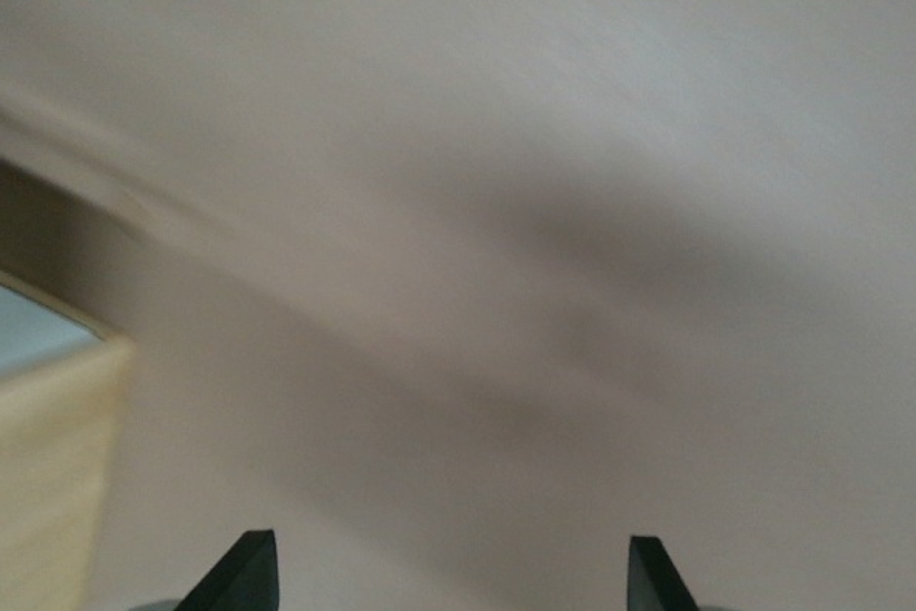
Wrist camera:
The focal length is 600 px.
(1) If the gripper moves 20 in in the direction it points, is it still short of the box near 54,451, or not? True or false?
Solution: False.
(2) How should I move, left or right, to get my gripper in line with the box near 54,451?
Solution: Left.
